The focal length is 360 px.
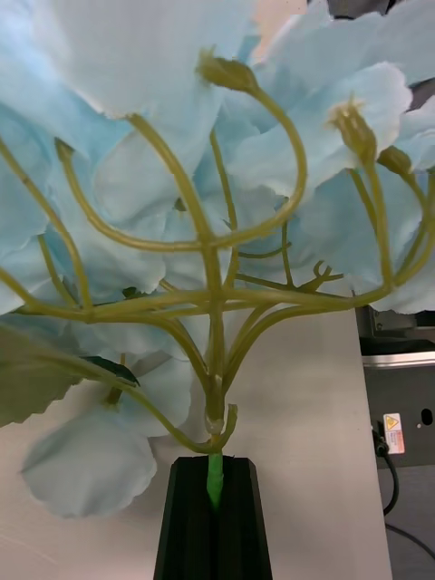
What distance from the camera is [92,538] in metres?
0.11

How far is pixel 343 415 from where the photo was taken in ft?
0.38

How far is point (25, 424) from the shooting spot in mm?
115

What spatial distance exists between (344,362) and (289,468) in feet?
0.13

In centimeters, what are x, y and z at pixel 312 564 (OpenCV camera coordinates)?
(3.0, 8.5, 10.9)

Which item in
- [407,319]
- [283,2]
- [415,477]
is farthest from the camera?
[415,477]

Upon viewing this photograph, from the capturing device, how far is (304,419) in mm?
115

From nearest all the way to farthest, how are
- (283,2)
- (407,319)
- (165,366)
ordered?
(165,366) < (283,2) < (407,319)

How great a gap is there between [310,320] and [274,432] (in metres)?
0.04

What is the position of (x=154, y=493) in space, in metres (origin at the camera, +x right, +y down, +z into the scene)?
(-0.019, 0.064, 0.112)

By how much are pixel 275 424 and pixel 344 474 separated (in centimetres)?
2.7

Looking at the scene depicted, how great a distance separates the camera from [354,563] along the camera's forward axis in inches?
4.31

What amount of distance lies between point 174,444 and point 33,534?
0.05m

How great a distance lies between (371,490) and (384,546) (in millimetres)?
17

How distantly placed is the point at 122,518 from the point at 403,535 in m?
0.78

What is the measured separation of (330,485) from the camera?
112 mm

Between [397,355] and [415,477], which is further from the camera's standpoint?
[415,477]

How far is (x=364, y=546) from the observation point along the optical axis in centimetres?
11.0

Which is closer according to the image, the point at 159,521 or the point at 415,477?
the point at 159,521

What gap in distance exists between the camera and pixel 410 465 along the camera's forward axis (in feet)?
2.15

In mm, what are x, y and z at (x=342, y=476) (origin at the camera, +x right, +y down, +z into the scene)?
(40, 59, 112)

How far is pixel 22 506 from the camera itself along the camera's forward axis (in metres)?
0.11

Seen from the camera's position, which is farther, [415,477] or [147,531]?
[415,477]
